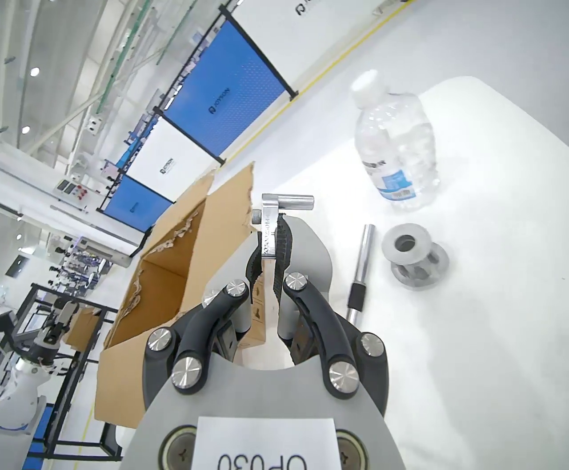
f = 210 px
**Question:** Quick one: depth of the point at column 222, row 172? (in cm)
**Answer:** Looks like 325.3 cm.

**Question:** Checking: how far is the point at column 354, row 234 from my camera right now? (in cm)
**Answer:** Estimated at 34.6 cm.

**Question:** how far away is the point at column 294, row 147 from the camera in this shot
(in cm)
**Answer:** I'd say 200.3 cm.

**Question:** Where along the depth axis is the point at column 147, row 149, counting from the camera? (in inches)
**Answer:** Approximately 128.3 in.

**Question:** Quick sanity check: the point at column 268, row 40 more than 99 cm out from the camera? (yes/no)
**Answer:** Yes

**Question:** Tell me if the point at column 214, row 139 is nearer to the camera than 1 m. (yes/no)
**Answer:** No

